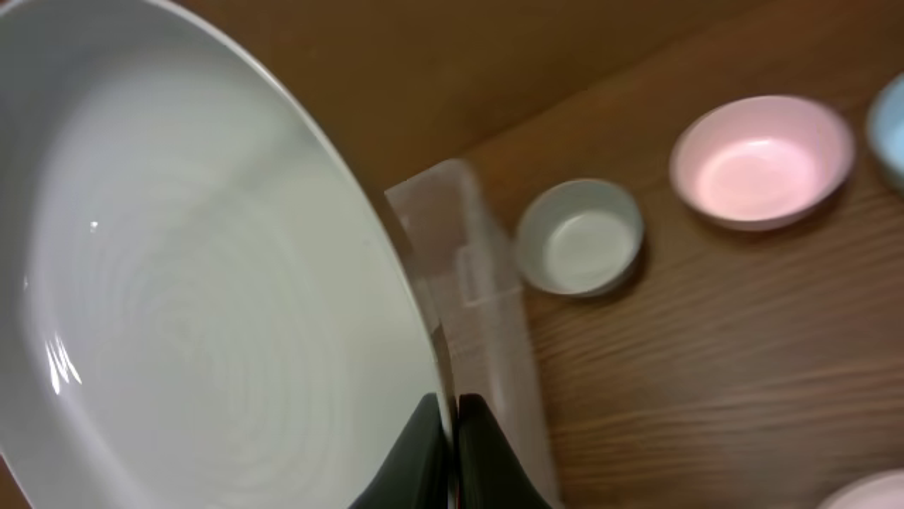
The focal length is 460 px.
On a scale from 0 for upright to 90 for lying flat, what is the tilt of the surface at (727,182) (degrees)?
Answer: 77°
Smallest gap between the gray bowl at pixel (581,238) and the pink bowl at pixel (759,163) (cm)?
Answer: 3.5 cm
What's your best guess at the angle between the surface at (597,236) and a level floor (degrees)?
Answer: 2°
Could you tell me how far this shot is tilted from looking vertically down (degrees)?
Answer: 41°
